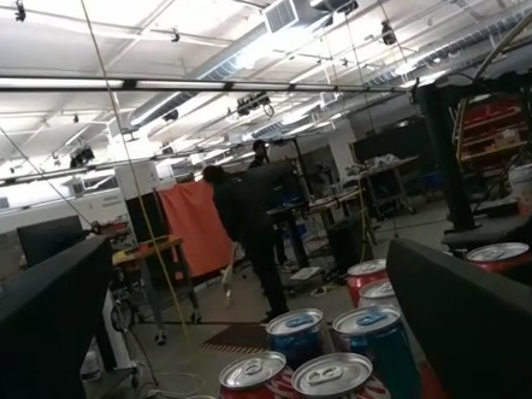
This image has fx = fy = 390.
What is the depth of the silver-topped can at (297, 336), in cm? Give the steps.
Actual size: about 4.8 cm
Opposite edges: (272, 350), (323, 324)
Apparent size = sqrt((323 - 272)^2 + (350 - 324)^2) = 57 px
Distance = focal length * actual size / apparent size = 390 * 4.8 / 57 = 32.8 cm
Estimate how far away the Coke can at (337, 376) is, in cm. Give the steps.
Actual size: about 5.2 cm
Opposite edges: (294, 376), (372, 376)
Apparent size = 372 - 294 = 78 px
Distance = focal length * actual size / apparent size = 390 * 5.2 / 78 = 26.0 cm
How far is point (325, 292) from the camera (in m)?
3.816
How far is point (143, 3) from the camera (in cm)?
329.7
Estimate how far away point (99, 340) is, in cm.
331.1
